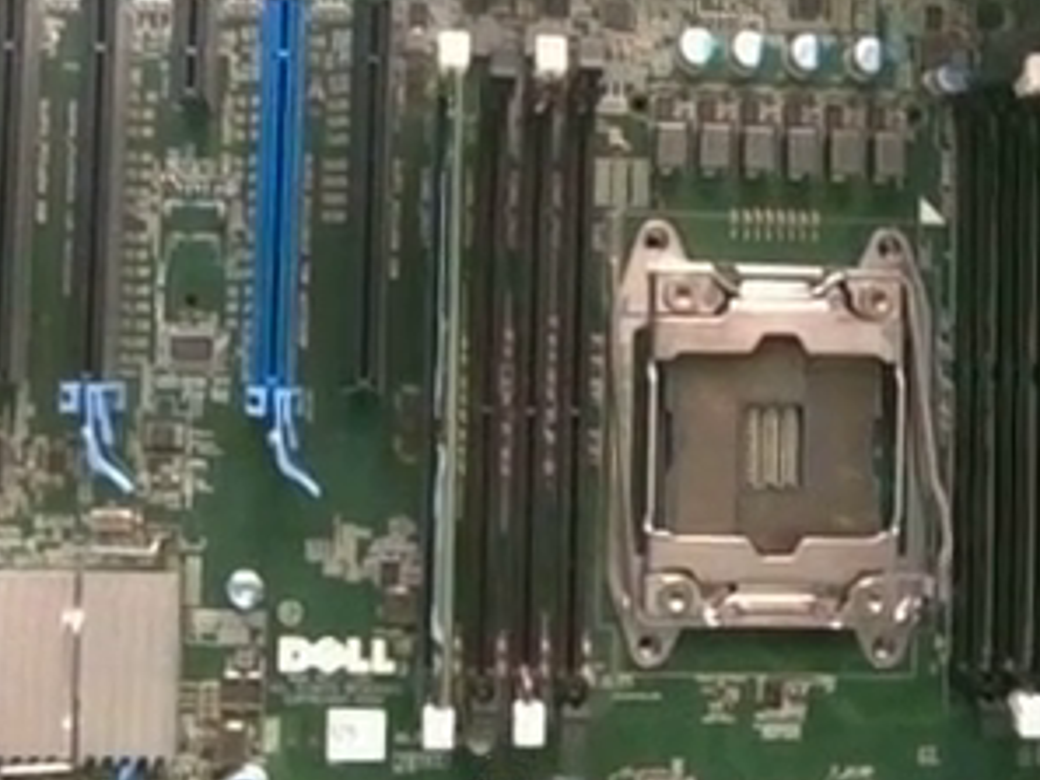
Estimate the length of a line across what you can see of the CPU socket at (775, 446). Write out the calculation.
Actual span ~ 8.5 cm
Endpoints: (773, 629), (778, 266)
Apparent span = sqrt((778 - 773)**2 + (629 - 266)**2) = 363 px
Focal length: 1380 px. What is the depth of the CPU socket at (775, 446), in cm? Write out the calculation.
Distance = focal length * actual span / apparent span = 1380 * 8.5 / 363 = 32.3 cm
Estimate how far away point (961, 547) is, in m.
0.33
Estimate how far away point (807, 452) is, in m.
0.33
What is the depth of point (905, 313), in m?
0.33
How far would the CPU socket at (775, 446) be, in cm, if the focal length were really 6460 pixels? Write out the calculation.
Distance = focal length * actual span / apparent span = 6460 * 8.5 / 363 = 151.3 cm
